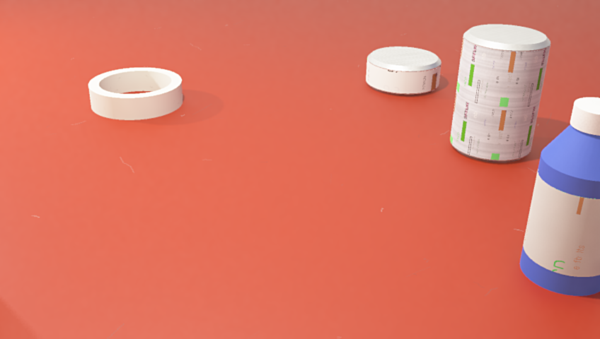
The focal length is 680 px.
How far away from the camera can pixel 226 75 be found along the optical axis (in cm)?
81.9

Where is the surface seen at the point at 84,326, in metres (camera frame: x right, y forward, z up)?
(-0.128, 0.402, -0.094)

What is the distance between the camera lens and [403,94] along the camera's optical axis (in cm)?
75.9

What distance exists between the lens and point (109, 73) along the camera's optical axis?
745mm

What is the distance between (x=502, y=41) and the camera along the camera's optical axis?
0.57m

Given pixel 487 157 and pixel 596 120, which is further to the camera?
pixel 487 157

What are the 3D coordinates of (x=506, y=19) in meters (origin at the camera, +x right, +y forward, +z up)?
(0.334, 1.091, 0.242)

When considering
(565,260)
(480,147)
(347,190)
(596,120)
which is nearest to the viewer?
(596,120)

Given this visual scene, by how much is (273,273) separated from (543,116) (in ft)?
1.31

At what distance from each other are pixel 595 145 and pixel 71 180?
40.4 centimetres

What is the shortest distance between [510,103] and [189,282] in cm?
31.7

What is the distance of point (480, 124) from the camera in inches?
23.55

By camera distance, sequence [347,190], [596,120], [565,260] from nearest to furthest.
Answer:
[596,120] < [565,260] < [347,190]

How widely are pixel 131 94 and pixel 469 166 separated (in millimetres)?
340

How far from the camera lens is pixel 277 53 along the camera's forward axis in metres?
0.90

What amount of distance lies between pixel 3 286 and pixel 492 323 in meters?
0.31

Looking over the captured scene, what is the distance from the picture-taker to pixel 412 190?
0.56 m

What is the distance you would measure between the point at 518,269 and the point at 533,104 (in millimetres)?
188

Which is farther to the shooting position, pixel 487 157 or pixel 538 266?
pixel 487 157

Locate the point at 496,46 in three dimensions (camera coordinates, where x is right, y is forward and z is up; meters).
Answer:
(0.164, 0.566, 0.103)

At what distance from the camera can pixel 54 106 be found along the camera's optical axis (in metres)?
0.72

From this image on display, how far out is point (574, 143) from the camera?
1.344ft
